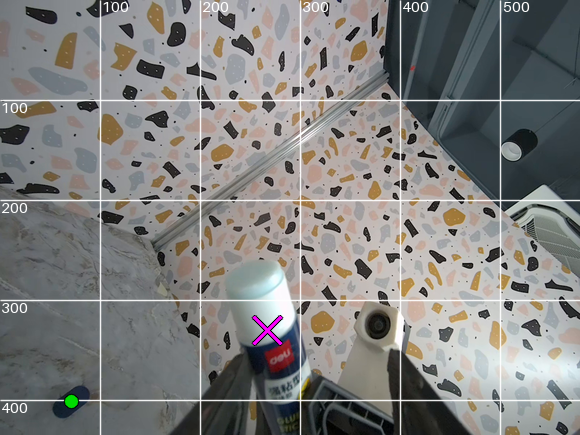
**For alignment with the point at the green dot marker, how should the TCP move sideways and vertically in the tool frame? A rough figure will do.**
32 cm left; 24 cm down

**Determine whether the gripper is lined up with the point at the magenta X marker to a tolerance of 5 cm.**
yes

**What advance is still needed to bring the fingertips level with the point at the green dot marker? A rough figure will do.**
13 cm

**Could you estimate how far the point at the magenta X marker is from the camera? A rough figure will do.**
9 cm

